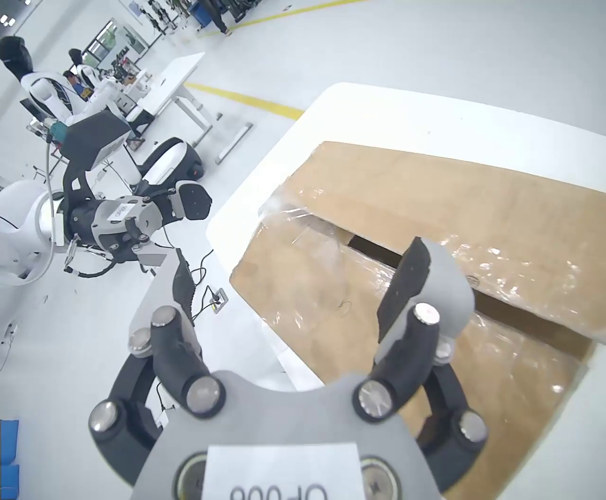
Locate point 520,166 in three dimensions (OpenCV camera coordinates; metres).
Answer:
(0.344, -0.114, 0.320)

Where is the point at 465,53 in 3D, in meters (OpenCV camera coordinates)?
(0.992, -1.094, 1.201)

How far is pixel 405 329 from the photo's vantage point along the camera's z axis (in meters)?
0.07

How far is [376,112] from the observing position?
20.41 inches

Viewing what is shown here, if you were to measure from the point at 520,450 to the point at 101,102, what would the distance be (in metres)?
2.10

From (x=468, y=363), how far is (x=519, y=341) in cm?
3.4

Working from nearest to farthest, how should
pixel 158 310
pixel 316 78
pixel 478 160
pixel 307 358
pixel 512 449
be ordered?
pixel 158 310, pixel 512 449, pixel 307 358, pixel 478 160, pixel 316 78

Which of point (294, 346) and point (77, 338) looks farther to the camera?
point (77, 338)

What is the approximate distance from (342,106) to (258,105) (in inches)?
72.23

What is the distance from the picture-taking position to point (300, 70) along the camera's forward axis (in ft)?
6.59

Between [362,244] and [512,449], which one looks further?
[362,244]

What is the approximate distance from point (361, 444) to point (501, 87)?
162.2 centimetres

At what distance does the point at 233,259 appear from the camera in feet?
1.82

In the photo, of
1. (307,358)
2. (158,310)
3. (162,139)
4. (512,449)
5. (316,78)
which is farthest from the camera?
(162,139)

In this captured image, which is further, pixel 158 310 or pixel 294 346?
pixel 294 346

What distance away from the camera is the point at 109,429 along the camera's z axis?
0.05m

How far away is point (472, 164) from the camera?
0.669ft

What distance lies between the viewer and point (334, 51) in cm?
187.0

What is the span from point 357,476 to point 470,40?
6.628 ft

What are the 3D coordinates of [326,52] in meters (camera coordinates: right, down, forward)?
(0.270, -1.665, 1.922)

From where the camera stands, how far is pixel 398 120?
18.66 inches

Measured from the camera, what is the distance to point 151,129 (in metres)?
3.39

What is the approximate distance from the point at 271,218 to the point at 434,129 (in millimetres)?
378
